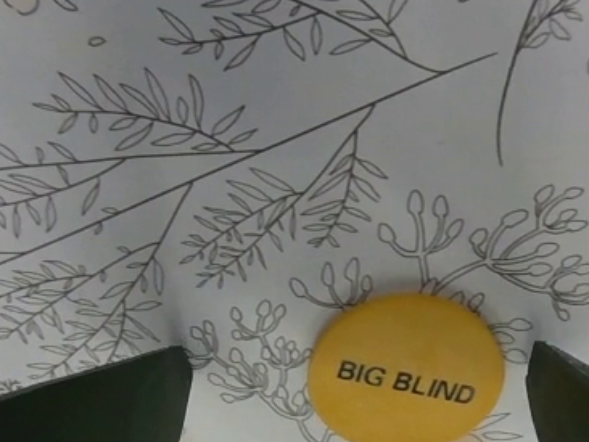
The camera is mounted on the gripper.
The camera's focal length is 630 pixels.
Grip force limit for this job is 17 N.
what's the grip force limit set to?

17 N

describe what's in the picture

A yellow disc reading BIG BLIND lies on a white surface printed with dark leafy branches, with dark gripper fingers at the lower left and right edges.

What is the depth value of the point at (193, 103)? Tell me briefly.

Looks like 0.127 metres.

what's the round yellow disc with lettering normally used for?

marking the big blind in poker

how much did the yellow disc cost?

Can't tell its price from the photo.

